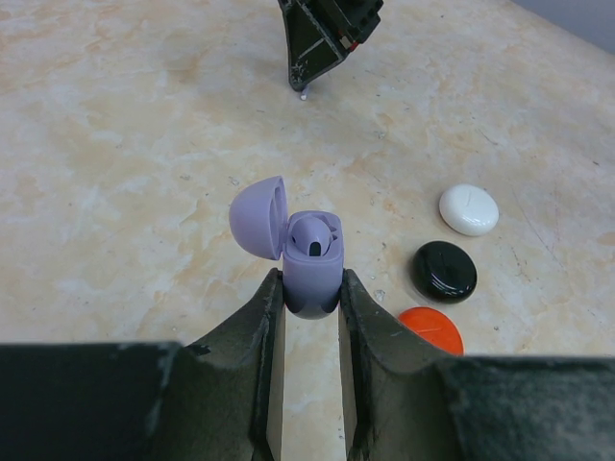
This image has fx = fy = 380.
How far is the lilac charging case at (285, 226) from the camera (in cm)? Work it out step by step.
Real size ≈ 4.6 cm
Edges: (253, 185), (339, 295)
Size in the image = √((339 − 253)² + (295 − 185)²) = 140 px
Distance = focal length × real size ÷ size in the image = 380 × 4.6 ÷ 140 = 12.5 cm
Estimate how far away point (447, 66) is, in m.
0.460
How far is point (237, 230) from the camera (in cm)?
11.9
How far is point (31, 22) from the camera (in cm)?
37.0
